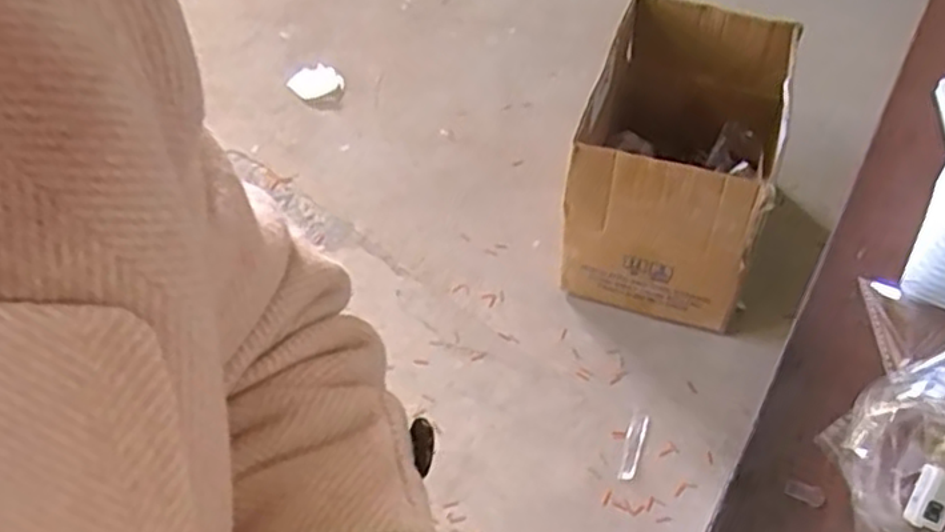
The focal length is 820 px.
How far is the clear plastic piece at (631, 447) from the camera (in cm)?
117.8
